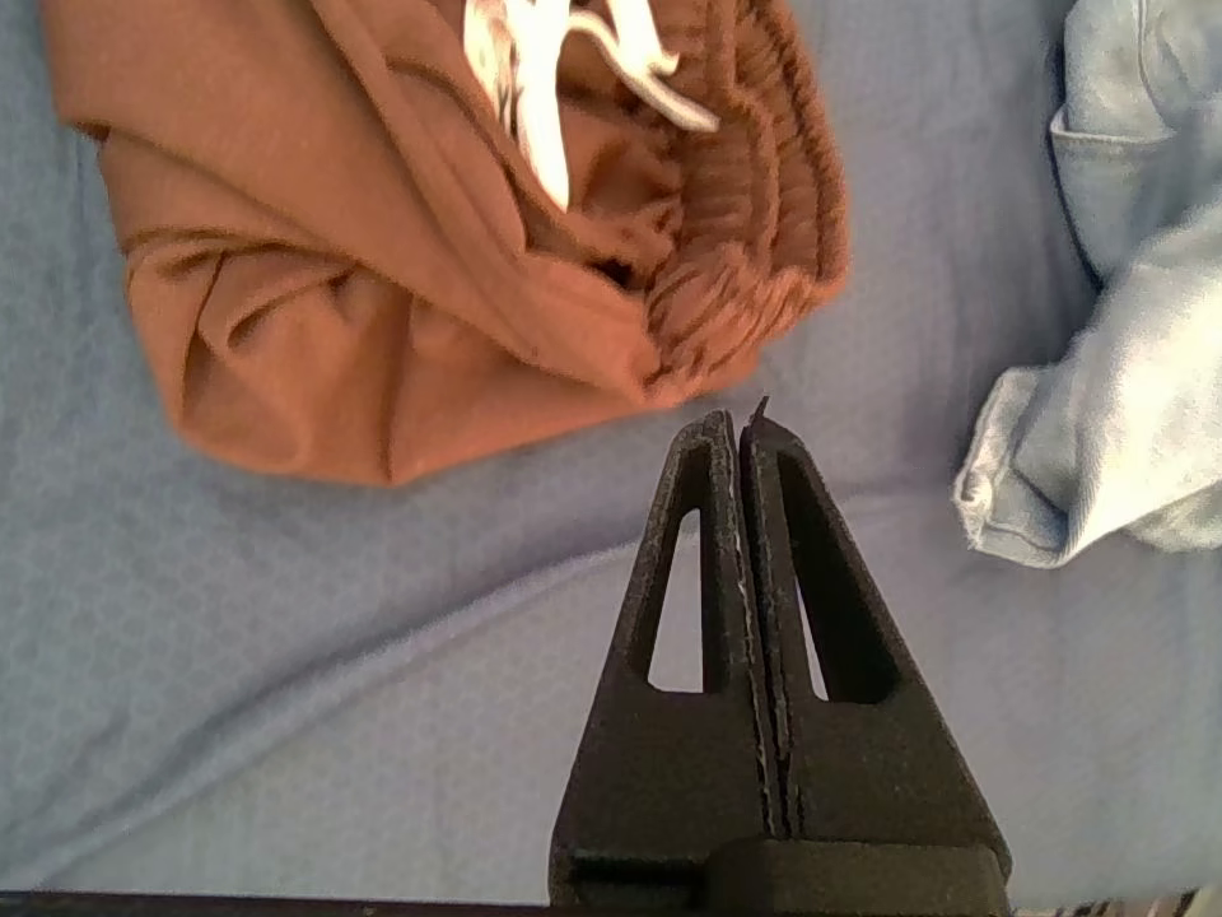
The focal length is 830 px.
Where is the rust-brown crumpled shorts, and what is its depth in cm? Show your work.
Position in the image: (407, 256)
Edges: (119, 243), (848, 243)
Apparent size = 848 - 119 = 729 px
Actual size ≈ 21.4 cm
Distance = focal length · actual size / apparent size = 830 · 21.4 / 729 = 24.4 cm
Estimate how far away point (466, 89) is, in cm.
20.5
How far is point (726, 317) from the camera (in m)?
0.230
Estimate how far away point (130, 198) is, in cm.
21.4
